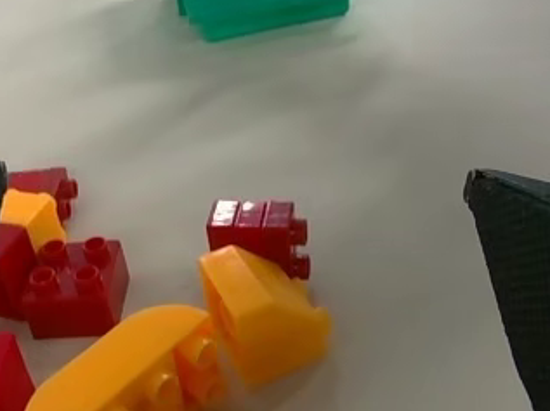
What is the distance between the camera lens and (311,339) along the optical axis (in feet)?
0.696

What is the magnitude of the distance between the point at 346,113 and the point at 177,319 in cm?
17.8

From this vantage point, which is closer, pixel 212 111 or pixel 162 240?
pixel 162 240

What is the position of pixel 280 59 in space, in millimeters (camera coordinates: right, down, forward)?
(3, -86, 401)

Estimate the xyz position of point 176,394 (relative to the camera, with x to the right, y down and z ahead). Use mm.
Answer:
(-27, 51, 187)

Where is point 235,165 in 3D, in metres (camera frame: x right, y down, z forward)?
(-0.019, -0.018, 0.310)

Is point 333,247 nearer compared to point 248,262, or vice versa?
point 248,262

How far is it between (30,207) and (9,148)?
11.8 centimetres

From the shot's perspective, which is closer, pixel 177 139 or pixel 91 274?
pixel 91 274

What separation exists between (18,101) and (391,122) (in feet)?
0.709

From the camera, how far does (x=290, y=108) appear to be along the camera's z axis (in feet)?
1.152

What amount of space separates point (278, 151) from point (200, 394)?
14.5 cm

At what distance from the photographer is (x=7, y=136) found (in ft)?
1.169

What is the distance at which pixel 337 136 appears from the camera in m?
0.324

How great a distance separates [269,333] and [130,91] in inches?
8.87

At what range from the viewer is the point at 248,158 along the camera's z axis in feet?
1.033

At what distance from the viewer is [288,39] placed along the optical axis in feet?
1.388

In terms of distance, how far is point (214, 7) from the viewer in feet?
1.334

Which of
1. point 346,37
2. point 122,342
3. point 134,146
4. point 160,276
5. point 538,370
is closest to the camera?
point 538,370

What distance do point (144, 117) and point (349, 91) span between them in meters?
0.108

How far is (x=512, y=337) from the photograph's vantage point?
9.7cm

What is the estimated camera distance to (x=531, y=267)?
0.090 m

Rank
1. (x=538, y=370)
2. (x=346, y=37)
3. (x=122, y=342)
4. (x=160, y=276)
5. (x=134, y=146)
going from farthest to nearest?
1. (x=346, y=37)
2. (x=134, y=146)
3. (x=160, y=276)
4. (x=122, y=342)
5. (x=538, y=370)
